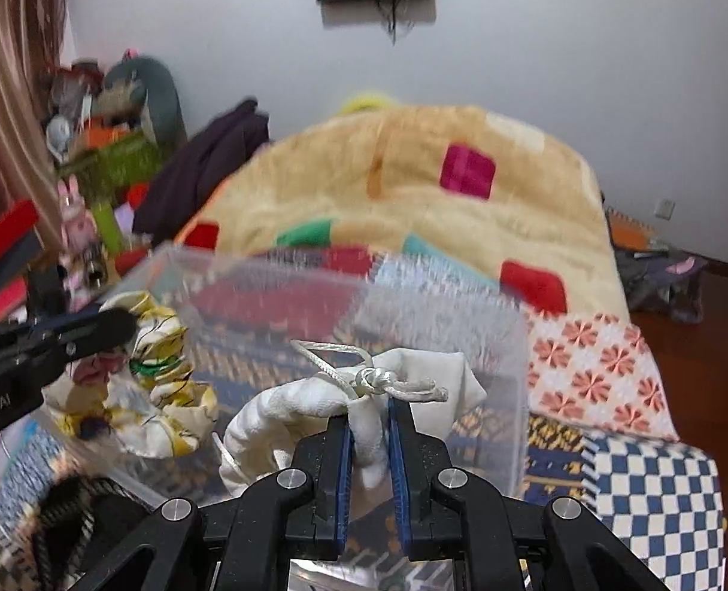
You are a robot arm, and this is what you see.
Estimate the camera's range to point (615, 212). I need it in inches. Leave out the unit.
46.1

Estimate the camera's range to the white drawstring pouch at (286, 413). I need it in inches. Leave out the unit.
4.4

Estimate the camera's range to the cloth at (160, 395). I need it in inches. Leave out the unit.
6.0

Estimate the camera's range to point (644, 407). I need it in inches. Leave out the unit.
10.2

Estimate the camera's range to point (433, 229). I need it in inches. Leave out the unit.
18.3

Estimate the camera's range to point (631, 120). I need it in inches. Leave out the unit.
39.4

